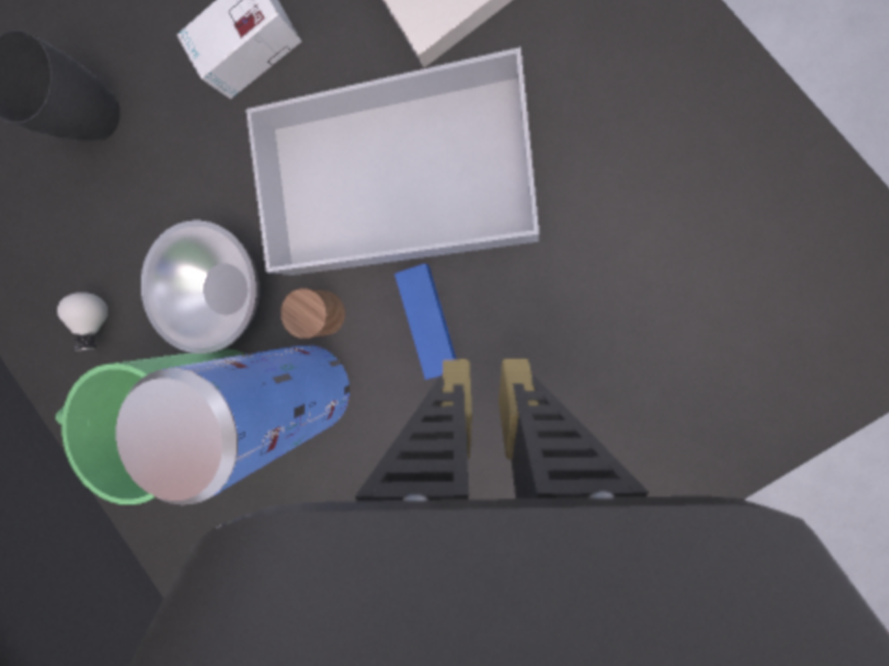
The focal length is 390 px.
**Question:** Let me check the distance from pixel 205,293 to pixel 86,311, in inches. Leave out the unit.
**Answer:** 3.7

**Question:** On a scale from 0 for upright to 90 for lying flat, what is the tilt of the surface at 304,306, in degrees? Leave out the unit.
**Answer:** 90

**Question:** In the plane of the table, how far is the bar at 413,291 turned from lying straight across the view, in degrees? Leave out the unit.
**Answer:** 73

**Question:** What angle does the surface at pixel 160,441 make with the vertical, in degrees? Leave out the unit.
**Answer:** 90

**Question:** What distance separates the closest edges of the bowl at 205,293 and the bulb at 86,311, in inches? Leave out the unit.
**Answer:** 2.5

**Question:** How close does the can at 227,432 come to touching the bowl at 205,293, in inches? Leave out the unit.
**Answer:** 0.9

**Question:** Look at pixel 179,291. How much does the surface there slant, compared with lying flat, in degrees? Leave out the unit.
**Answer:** 42

